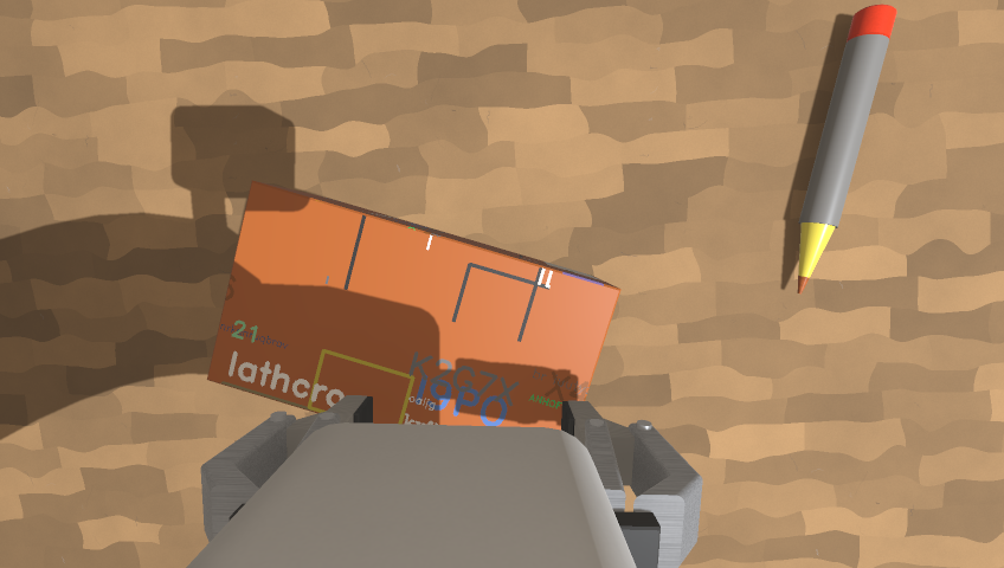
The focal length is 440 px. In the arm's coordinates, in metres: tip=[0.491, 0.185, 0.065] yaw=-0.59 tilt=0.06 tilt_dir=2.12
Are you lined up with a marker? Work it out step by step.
Marker: pixel (843, 133)
Going straight down, the gripper lands at: (472, 402)
Gap right in the picture ≈ 0.176 m
Gap up in the picture ≈ 0.126 m
Picture right, in the arm's axes = (cos(yaw), sin(yaw)) = (cos(-0.59), sin(-0.59)) = (0.831, -0.556)
Picture up, in the arm's axes = (-sin(yaw), cos(yaw)) = (0.556, 0.831)
Move = gap right · picture right + gap up · picture up = 0.176 · (0.831, -0.556) + 0.126 · (0.556, 0.831) = (0.216, 0.007) m
Goal = tip + move = (0.491, 0.185) + (0.216, 0.007) = (0.707, 0.192) m
Length of the move = √(0.216² + 0.007²) = 0.216 m
Lined up (within 0.02 m)? 0.216 ≥ 0.02, so no
